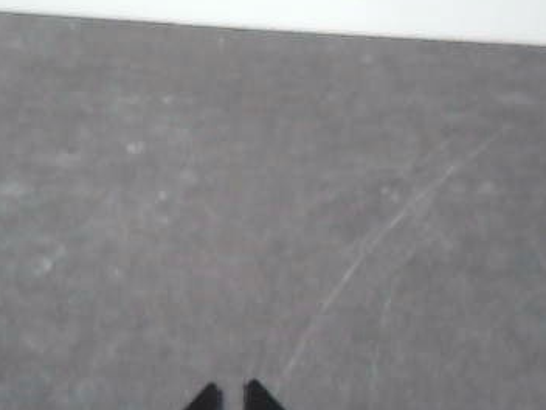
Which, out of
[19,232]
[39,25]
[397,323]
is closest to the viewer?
[397,323]

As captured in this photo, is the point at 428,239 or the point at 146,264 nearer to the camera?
the point at 146,264

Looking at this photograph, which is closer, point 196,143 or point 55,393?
point 55,393

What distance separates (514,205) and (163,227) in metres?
0.216

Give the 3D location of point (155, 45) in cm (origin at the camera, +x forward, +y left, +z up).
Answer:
(63.2, 10.6, 14.3)

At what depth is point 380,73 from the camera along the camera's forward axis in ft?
2.051

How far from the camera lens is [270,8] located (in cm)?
69.0

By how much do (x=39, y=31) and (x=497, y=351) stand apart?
49.4 centimetres

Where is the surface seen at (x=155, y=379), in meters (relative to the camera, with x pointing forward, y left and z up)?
(0.282, 0.048, -0.072)

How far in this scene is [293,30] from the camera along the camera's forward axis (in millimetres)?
705

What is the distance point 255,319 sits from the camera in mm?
322

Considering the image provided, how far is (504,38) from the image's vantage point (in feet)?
2.364

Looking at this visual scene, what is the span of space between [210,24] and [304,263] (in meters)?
0.398

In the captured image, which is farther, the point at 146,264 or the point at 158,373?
the point at 146,264

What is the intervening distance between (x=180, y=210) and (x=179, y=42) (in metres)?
0.294

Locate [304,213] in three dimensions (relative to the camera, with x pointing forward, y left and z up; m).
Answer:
(0.407, -0.018, -0.005)

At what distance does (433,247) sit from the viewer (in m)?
0.391

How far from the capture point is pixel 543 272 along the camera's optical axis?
0.380m

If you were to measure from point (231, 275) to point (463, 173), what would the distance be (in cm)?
19.9

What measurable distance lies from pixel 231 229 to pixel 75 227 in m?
0.085

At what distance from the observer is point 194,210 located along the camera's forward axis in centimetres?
39.9

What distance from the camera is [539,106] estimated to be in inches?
23.15

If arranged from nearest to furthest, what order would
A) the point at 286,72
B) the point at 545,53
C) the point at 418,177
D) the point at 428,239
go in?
the point at 428,239
the point at 418,177
the point at 286,72
the point at 545,53
